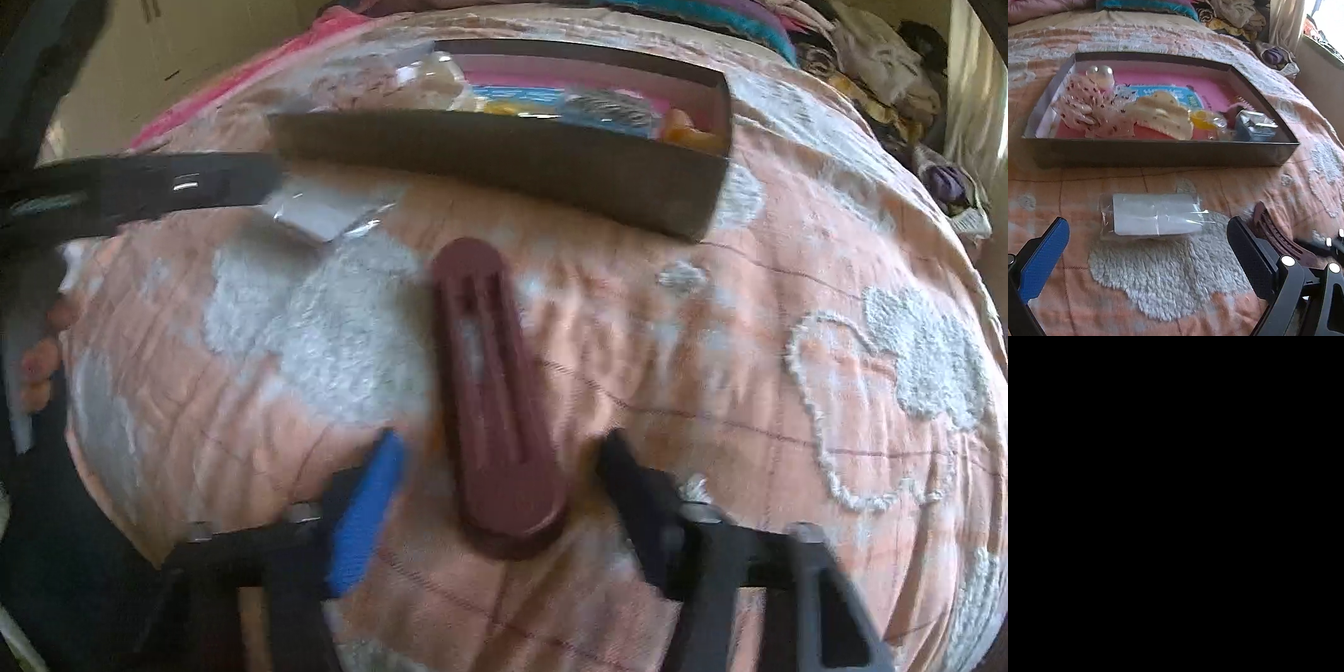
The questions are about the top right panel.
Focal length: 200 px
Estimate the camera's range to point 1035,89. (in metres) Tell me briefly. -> Estimated at 0.224 meters.
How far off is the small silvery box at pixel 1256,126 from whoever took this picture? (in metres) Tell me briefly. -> Estimated at 0.202 meters.
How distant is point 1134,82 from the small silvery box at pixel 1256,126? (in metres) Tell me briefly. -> ~0.195 meters
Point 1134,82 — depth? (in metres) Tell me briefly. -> Point 1134,82 sits about 0.281 meters away.
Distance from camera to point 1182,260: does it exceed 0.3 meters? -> Nope
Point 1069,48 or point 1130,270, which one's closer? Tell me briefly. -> Point 1130,270 is the nearer one.
